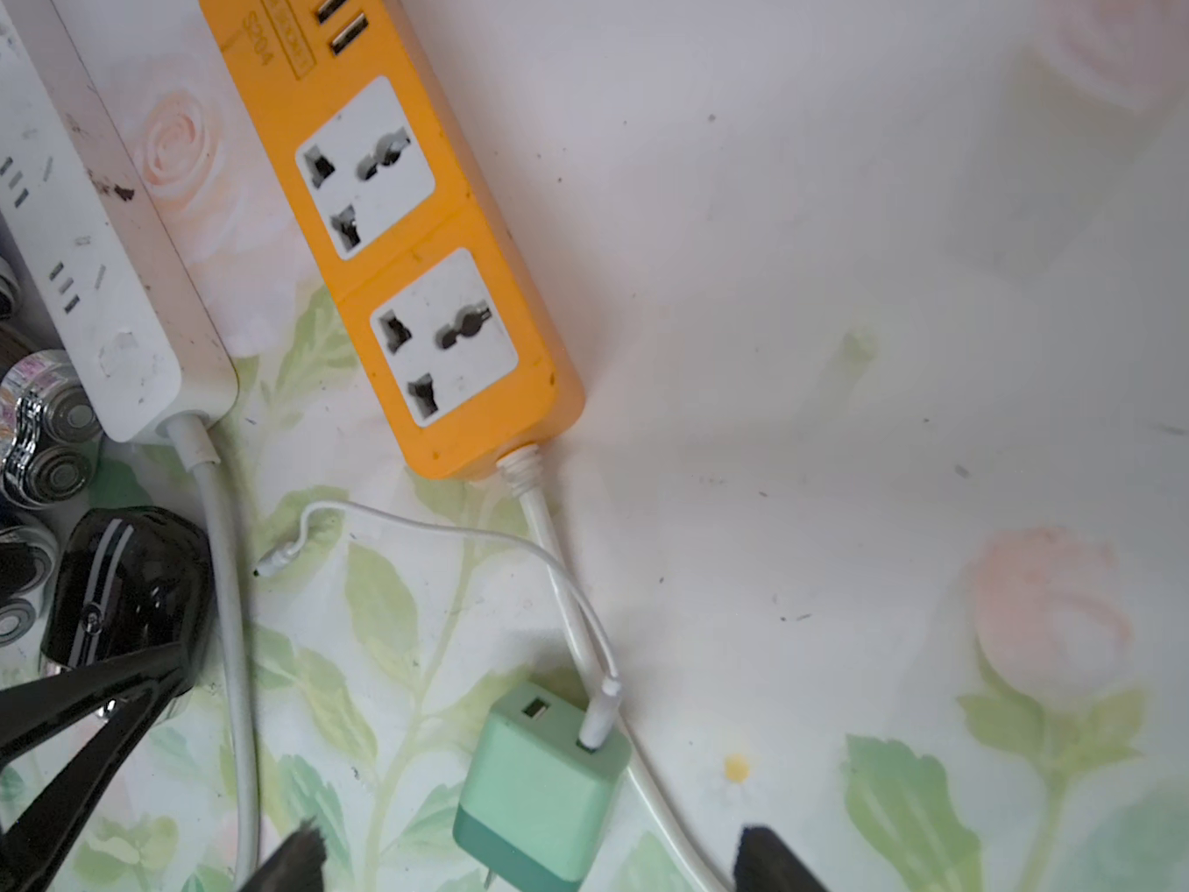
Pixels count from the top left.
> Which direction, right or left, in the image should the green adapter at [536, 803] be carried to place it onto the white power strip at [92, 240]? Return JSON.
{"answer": "left"}
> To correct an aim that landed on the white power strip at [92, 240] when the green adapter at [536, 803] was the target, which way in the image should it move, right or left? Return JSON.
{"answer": "right"}
